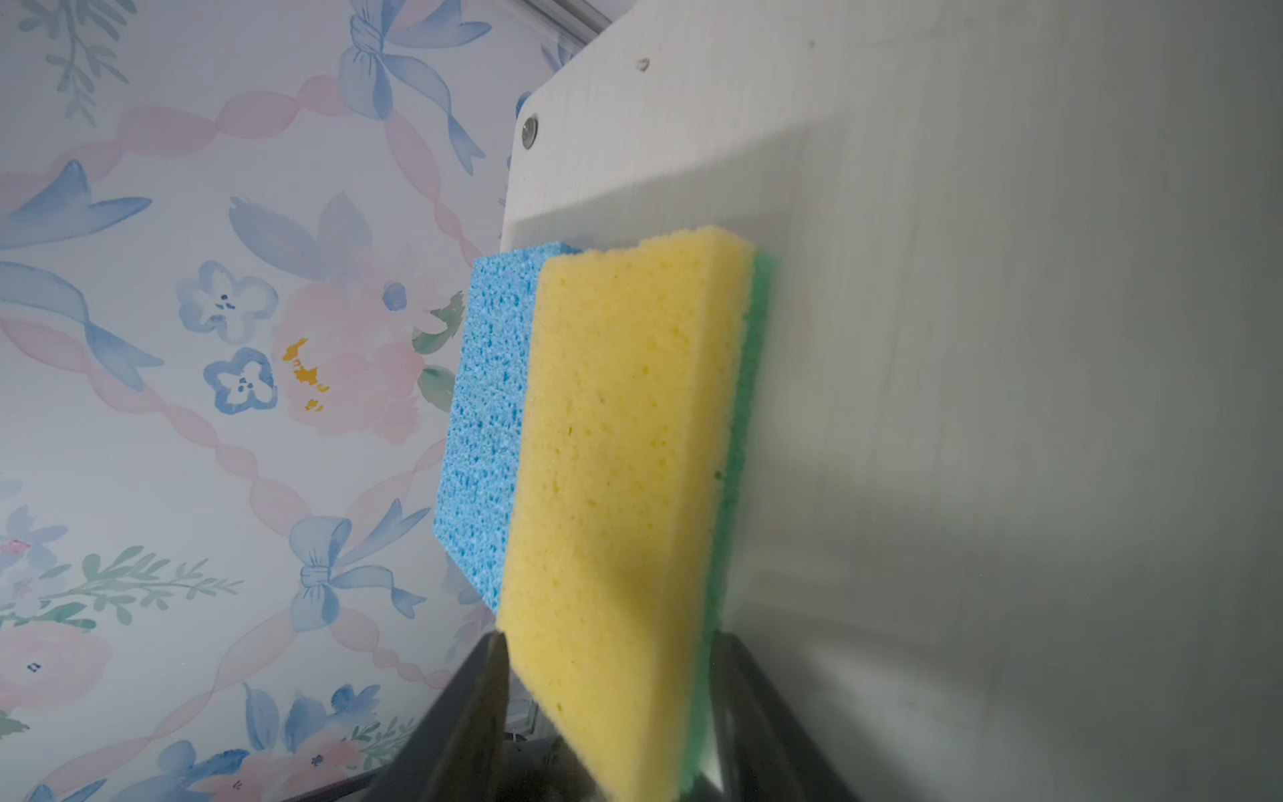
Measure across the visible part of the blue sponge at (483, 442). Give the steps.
Real size ≈ 12.0 cm
Edges: (456, 563), (528, 249)
Size in the image = √((528 − 456)² + (563 − 249)²) = 322 px
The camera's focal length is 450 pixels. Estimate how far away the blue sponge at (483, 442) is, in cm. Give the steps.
Depth = focal length × real size ÷ size in the image = 450 × 12.0 ÷ 322 = 16.8 cm
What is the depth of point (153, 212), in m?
0.39
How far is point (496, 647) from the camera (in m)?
0.09
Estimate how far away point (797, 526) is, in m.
0.09
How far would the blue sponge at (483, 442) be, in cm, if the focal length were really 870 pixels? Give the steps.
Depth = focal length × real size ÷ size in the image = 870 × 12.0 ÷ 322 = 32.4 cm
